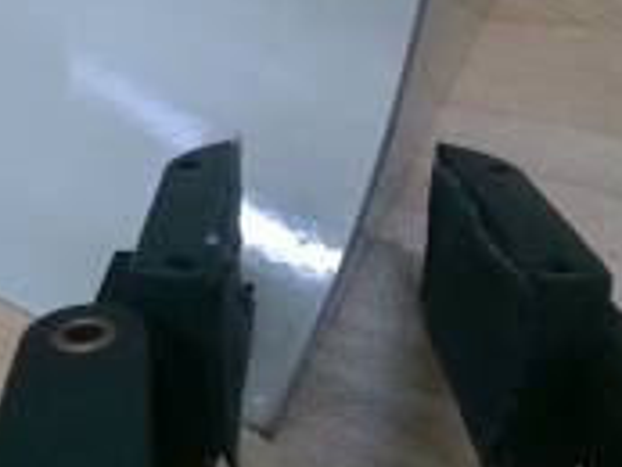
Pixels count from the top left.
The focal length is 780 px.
Q1. Is distance camera to the spot at (336, 411) smaller than 0.048m? Format: JSON
A1. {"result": false}

Q2. What's the distance between the spot at (177, 62) and the spot at (12, 299)? [metres] Format: JSON
A2. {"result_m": 0.048}

Q3. How far from the camera would you say the spot at (177, 62) is? [metres] Format: JSON
A3. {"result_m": 0.132}

Q4. What's the distance between the spot at (490, 378) and the spot at (605, 231)? [metres] Format: JSON
A4. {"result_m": 0.050}

Q5. Guess how far the spot at (221, 411) is from the lens. [metres] Format: JSON
A5. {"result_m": 0.077}

Q6. In this image, which is closer: the spot at (12, 299) or the spot at (490, 378)? Format: JSON
A6. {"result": "spot at (490, 378)"}

Q7. I'm wondering how far the spot at (321, 80) is from the spot at (336, 411). [metres] Format: JSON
A7. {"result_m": 0.055}

Q8. Estimate the camera's range to the spot at (605, 231). [metres] Format: JSON
A8. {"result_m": 0.119}

